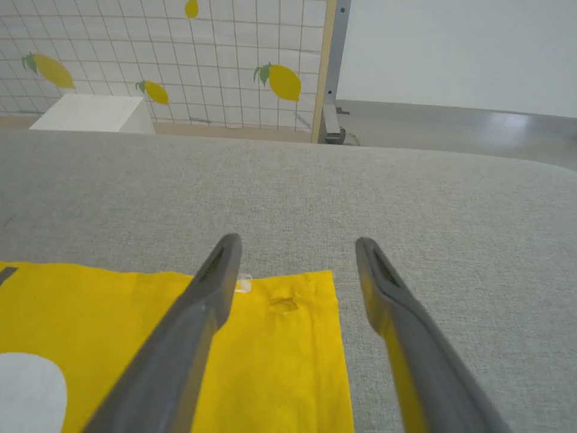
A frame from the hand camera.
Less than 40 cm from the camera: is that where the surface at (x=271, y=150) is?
Yes
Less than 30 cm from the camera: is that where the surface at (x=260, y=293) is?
Yes
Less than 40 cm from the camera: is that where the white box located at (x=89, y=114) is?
No
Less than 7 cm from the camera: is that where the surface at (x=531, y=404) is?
No
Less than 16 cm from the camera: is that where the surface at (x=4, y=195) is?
No
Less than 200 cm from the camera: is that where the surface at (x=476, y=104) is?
Yes
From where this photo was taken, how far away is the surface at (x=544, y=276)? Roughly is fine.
Measured from the camera, the surface at (x=544, y=276) is 22 cm away.
